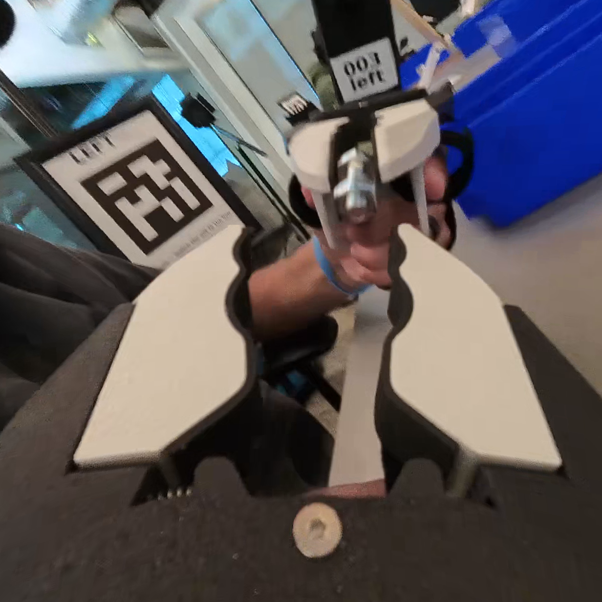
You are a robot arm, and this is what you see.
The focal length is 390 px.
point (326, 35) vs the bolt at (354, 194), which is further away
Point (326, 35)
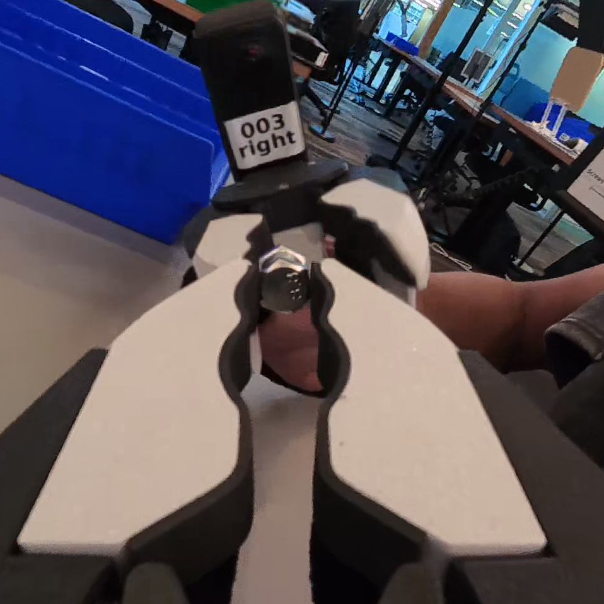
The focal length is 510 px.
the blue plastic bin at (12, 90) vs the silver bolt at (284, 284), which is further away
The blue plastic bin
